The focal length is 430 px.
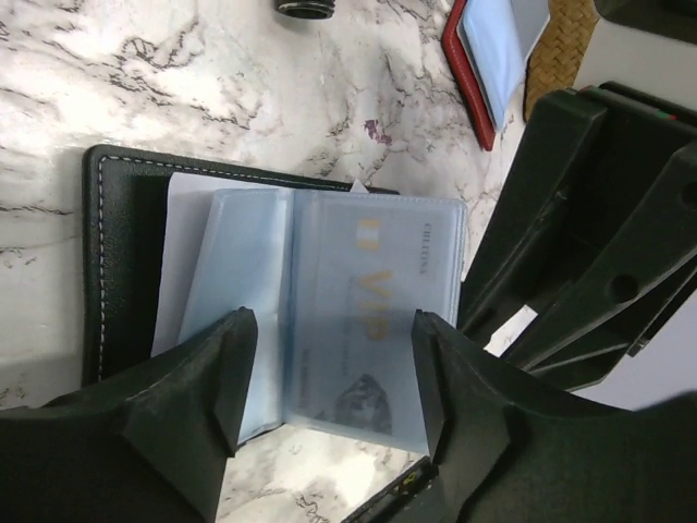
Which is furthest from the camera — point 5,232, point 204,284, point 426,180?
point 426,180

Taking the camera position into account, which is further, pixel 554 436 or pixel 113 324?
pixel 113 324

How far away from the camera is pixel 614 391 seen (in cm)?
68.4

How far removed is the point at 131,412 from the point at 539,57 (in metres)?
0.430

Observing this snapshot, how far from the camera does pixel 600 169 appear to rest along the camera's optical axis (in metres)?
0.147

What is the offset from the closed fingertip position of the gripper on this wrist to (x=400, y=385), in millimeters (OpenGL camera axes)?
(25, -25, -9)

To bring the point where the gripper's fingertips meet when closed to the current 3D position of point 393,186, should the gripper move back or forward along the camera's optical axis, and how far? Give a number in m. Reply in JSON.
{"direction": "forward", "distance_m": 0.083}

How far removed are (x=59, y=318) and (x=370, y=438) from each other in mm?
113

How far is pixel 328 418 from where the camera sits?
0.166m

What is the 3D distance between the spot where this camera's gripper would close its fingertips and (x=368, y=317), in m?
0.014

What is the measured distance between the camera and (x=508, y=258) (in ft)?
0.510

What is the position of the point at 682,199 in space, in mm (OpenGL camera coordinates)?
(92, 19, -117)

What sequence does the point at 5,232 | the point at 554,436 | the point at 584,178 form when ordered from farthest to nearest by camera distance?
the point at 584,178 → the point at 5,232 → the point at 554,436

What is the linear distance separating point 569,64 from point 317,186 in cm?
31.0

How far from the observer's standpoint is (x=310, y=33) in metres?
0.168

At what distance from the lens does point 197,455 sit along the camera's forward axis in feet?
0.325

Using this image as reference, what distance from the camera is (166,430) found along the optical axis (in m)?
0.083

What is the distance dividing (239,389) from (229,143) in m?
0.081

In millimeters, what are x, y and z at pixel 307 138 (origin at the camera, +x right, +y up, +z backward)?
(-18, 52, -174)

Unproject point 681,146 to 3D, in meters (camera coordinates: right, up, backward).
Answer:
(0.099, 0.036, -0.126)

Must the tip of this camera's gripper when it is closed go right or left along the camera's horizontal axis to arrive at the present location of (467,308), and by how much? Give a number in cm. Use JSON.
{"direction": "right", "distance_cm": 5.0}

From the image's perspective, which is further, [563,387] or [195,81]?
[563,387]

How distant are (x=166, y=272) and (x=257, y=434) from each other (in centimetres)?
8.4

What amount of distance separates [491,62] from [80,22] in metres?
0.260

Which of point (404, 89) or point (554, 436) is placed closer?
point (554, 436)

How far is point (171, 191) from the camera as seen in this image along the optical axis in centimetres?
12.0

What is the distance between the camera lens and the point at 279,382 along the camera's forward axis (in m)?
0.168
